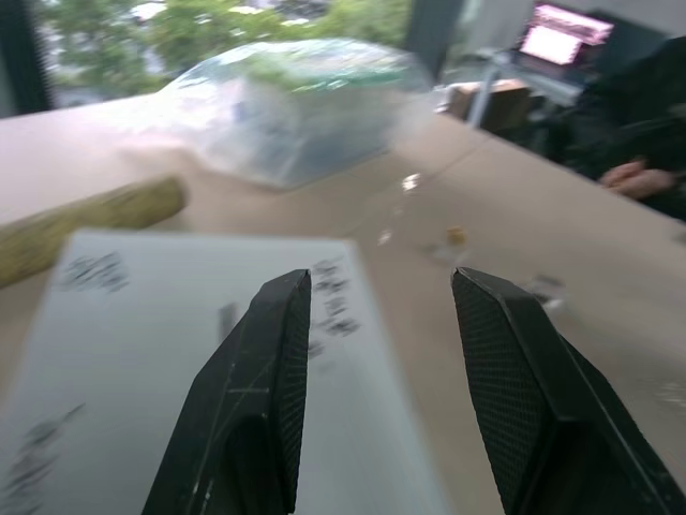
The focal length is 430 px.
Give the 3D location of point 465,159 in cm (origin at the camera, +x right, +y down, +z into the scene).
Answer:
(20.0, -16.1, 69.7)

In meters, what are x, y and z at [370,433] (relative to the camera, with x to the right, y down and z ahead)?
(0.009, 0.059, 0.140)

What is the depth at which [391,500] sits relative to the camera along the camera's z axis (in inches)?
4.90

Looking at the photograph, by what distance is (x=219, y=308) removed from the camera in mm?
163

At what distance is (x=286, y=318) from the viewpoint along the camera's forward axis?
0.242ft

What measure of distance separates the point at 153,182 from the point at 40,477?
0.34 metres

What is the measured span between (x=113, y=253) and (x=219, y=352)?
129 mm

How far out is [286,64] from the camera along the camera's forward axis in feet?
1.55

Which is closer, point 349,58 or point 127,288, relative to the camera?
point 127,288

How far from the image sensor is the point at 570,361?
0.210ft

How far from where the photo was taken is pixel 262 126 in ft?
1.52

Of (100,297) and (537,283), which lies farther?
(537,283)

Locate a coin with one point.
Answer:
[456,232]

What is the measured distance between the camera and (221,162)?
18.63 inches

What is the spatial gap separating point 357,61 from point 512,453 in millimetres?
549

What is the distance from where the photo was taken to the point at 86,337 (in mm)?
142

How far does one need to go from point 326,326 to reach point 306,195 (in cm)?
34.9

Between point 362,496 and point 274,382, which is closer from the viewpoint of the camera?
point 274,382
